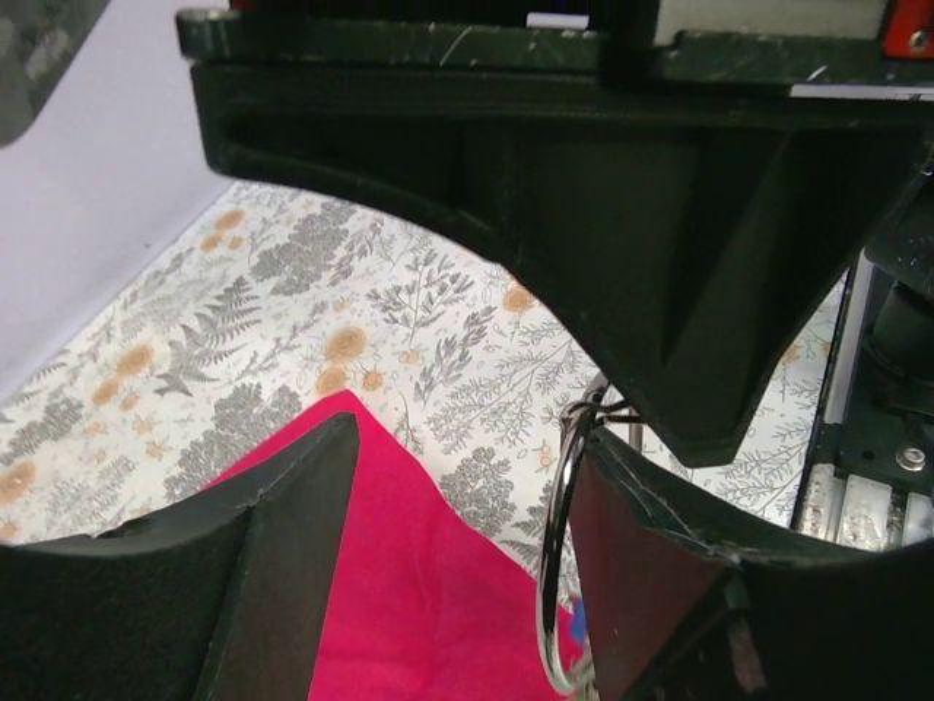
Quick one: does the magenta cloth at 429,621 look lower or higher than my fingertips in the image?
Lower.
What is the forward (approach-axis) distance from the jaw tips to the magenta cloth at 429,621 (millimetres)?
12 millimetres.
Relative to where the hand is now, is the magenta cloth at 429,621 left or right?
Left.
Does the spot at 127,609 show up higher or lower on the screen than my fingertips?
Lower.
